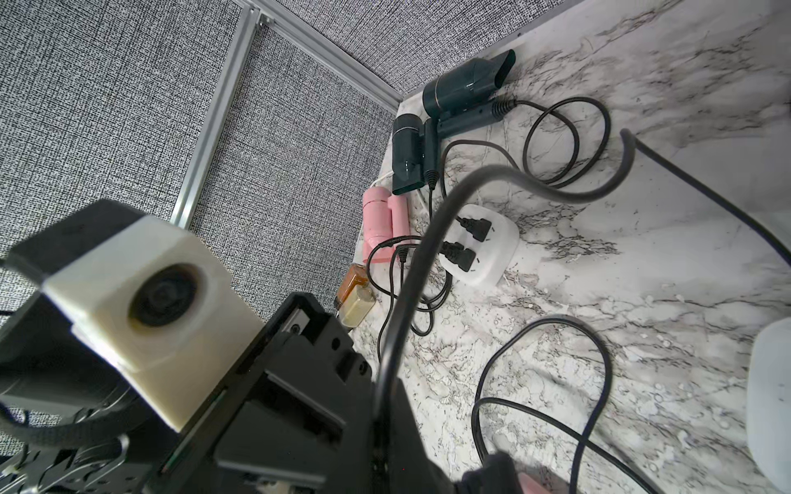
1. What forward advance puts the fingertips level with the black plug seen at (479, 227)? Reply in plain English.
Around 27.2 centimeters forward.
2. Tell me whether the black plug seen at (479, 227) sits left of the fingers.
no
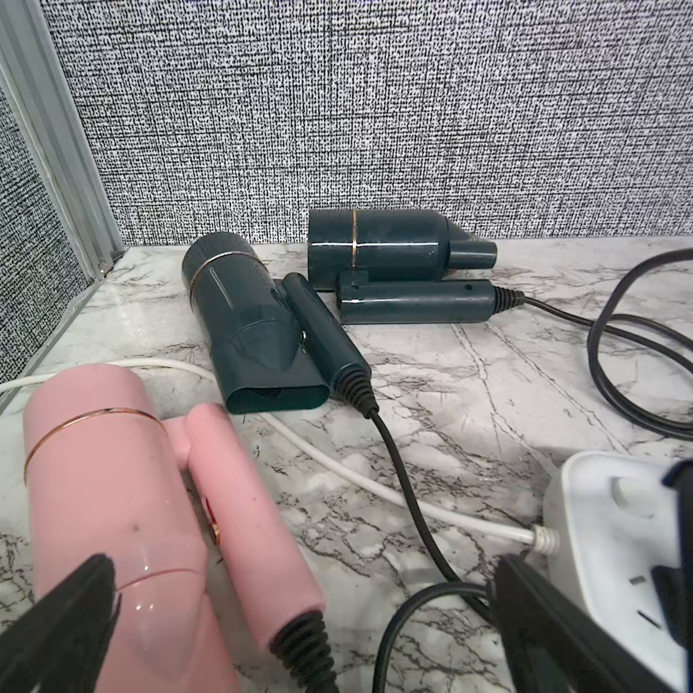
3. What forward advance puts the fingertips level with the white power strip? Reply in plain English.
Around 6.4 centimeters forward.
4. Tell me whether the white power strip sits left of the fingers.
no
